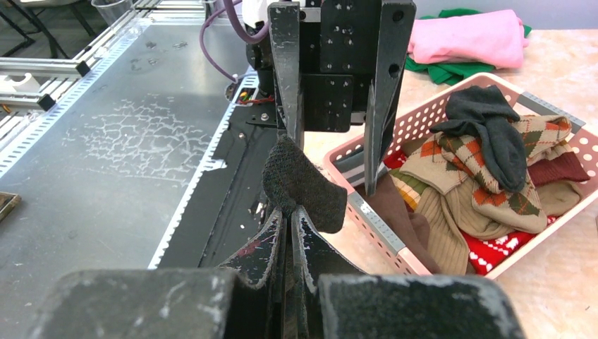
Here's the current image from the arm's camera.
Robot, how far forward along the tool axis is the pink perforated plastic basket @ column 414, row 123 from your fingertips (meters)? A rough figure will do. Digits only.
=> 0.25
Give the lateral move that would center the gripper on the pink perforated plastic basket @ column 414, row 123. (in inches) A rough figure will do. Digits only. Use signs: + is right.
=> 7
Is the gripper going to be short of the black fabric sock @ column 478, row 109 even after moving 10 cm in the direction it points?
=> yep
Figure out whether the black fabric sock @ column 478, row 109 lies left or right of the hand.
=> right
